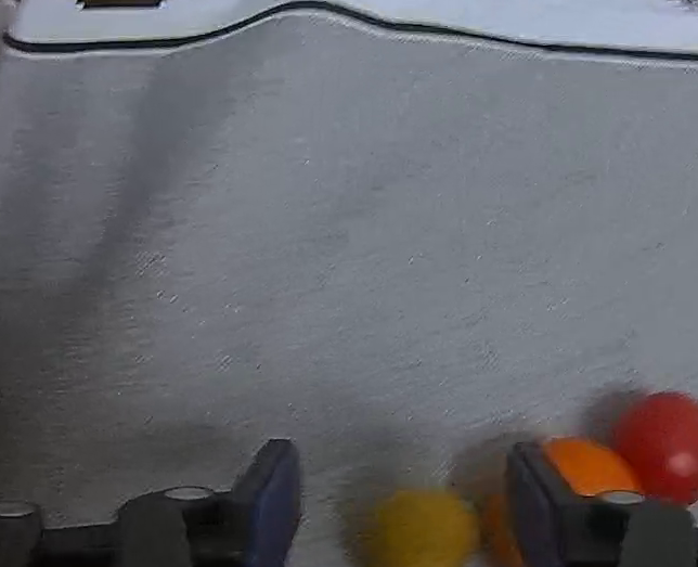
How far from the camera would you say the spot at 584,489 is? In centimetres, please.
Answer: 18.0 cm.
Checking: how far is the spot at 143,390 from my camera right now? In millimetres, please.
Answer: 211 mm.
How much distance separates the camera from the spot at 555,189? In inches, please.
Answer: 9.7 in.
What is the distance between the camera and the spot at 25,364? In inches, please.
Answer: 8.4 in.
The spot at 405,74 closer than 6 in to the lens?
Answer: No.
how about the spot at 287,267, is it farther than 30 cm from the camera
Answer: No.
